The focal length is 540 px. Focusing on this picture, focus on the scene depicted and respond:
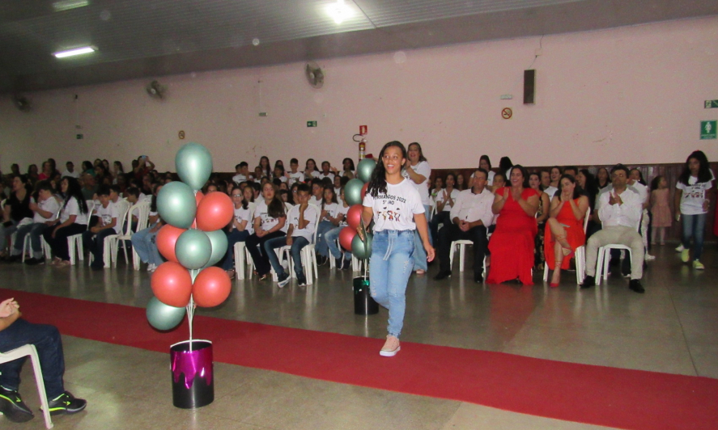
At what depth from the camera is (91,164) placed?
13.7 m

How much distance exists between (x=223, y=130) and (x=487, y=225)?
7725 mm

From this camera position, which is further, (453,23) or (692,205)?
(453,23)

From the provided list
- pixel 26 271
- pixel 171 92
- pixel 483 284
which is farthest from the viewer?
pixel 171 92

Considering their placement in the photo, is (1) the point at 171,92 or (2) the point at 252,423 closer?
(2) the point at 252,423

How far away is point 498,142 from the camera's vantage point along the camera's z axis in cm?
974

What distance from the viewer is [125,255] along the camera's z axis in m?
7.90

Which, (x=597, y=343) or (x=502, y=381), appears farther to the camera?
(x=597, y=343)

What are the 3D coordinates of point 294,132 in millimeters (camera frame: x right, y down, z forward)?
(-1383, -1770, 11554)

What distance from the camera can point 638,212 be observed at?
19.0ft

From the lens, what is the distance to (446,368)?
3293 millimetres

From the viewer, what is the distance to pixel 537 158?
944 centimetres

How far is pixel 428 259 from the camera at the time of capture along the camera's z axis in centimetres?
341

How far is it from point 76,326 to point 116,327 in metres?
0.38

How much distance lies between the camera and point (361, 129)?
1076 centimetres

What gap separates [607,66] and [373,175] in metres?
6.79

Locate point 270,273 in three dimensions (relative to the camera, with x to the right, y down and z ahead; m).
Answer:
(-1.10, 0.73, 6.72)

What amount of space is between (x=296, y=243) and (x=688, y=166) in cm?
505

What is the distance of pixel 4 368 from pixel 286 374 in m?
1.46

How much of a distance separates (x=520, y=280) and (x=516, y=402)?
10.8 ft

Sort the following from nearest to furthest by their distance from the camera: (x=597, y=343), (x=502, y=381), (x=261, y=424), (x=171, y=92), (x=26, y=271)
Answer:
(x=261, y=424) < (x=502, y=381) < (x=597, y=343) < (x=26, y=271) < (x=171, y=92)

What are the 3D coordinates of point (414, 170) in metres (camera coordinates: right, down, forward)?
(0.62, -0.49, 6.03)

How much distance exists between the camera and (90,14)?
9114mm
